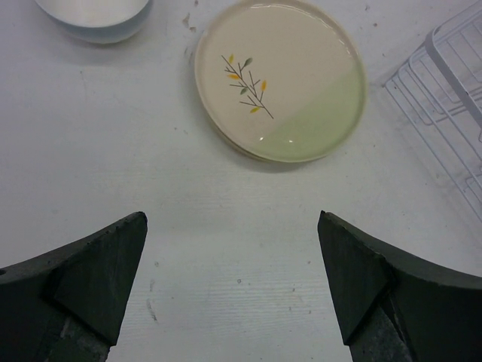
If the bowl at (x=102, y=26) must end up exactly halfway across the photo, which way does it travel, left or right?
Right
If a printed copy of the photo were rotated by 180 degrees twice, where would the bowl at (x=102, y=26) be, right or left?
Left
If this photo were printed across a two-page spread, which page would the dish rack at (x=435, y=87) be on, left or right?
Right
